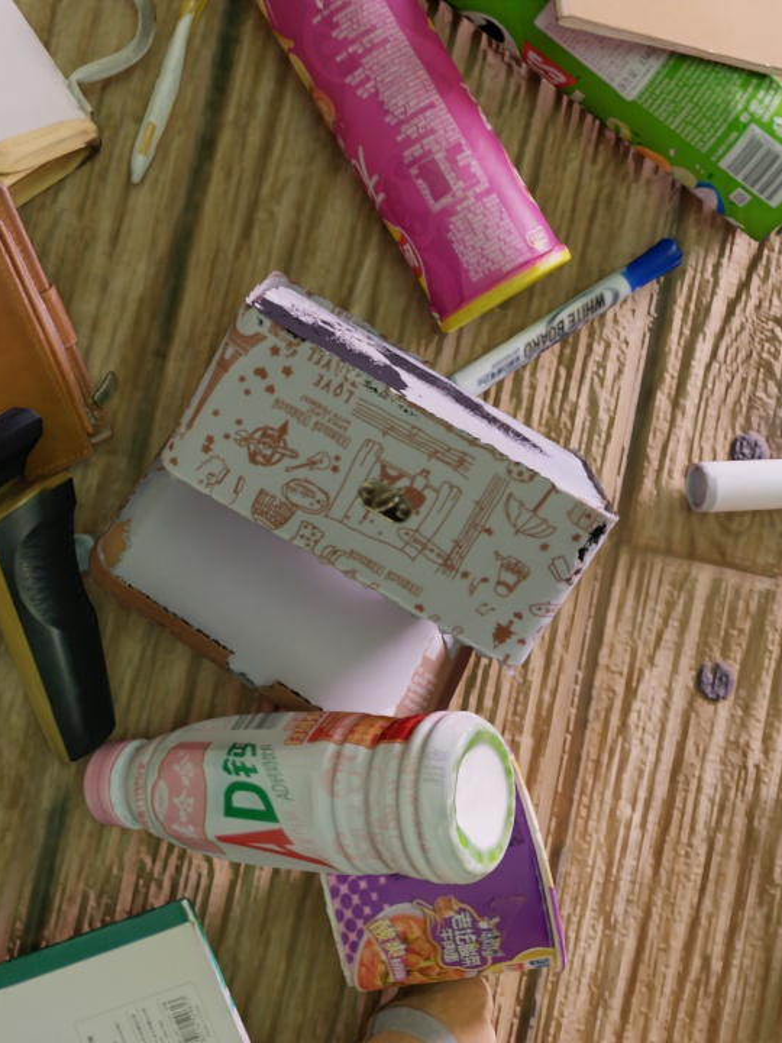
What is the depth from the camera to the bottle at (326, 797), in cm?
57.2
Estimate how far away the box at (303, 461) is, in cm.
59.9
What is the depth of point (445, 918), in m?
0.565
